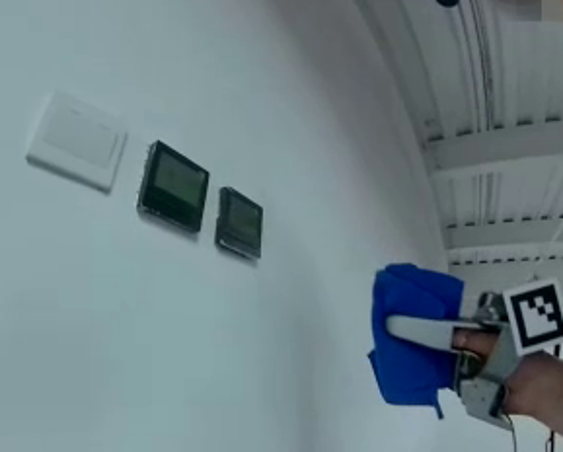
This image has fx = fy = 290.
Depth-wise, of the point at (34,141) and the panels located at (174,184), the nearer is the point at (34,141).
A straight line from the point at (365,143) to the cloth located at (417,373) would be 97.3 cm long.
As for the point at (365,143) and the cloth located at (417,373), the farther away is the point at (365,143).
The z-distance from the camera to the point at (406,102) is 230.1 cm.
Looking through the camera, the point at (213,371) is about 32.3 cm away.
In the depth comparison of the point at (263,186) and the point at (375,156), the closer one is the point at (263,186).
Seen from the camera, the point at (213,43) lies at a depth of 48.4 cm.
